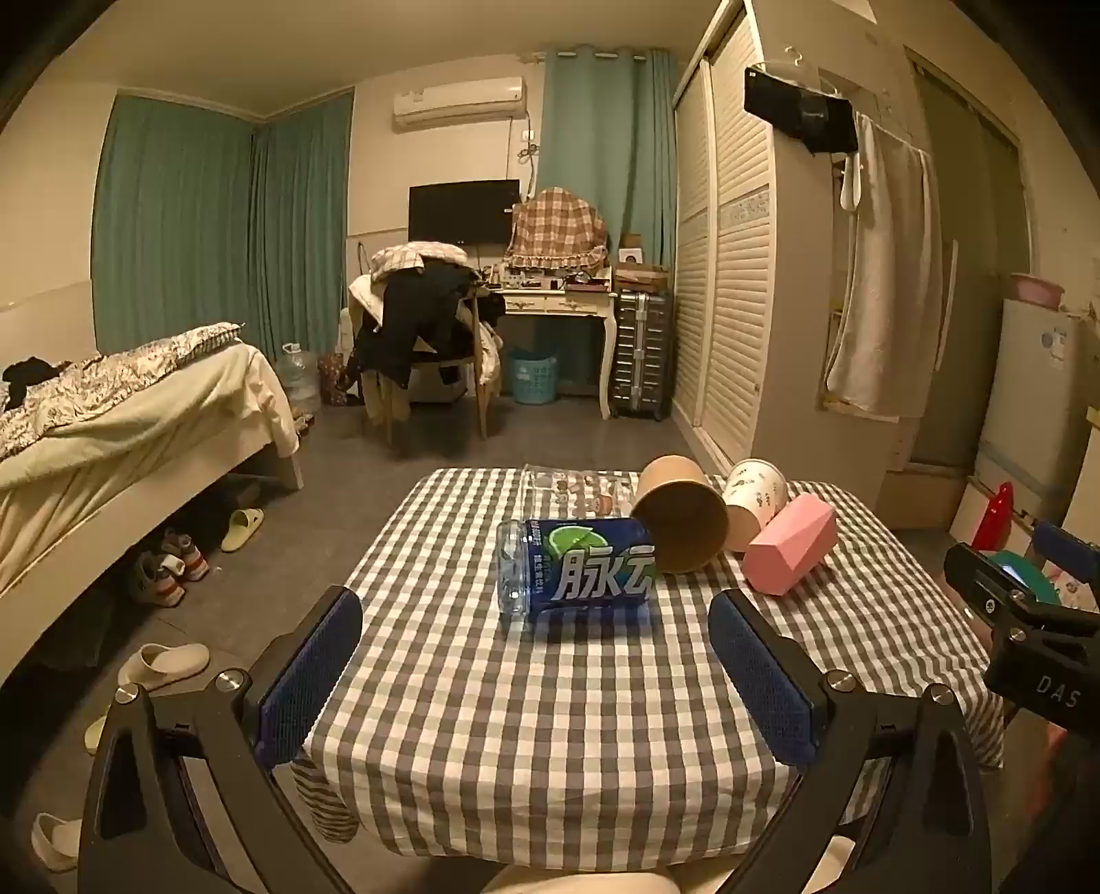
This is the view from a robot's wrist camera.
Identify the blue-labelled bottle and give its position relative to the camera as x, y, z in cm, using the axes x right, y down, z forward.
(1.1, 6.1, 27.7)

What are the coordinates, in cm, of the brown paper cup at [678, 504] in a camera-centered frame with axes x right, y down, z forward?
(13.3, 3.1, 37.7)

